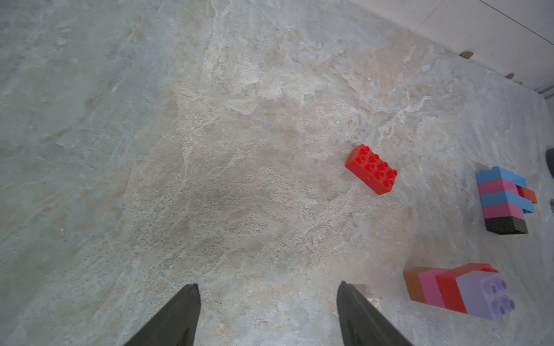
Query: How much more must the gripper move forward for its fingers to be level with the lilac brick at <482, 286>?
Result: Roughly 52 millimeters ahead of the tips.
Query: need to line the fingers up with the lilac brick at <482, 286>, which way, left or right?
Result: Easy: right.
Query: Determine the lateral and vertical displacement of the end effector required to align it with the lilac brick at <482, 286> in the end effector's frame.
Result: You'd move 191 millimeters to the right and 68 millimeters down.
